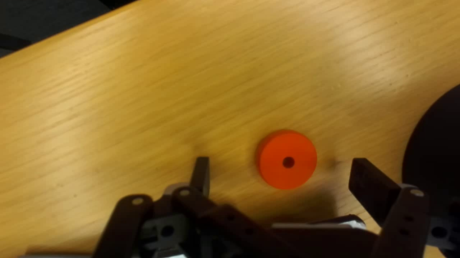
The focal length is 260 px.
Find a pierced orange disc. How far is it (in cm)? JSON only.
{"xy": [286, 151], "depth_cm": 15.5}
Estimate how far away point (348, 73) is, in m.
0.16
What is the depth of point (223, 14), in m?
0.15
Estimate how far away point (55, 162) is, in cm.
15.3
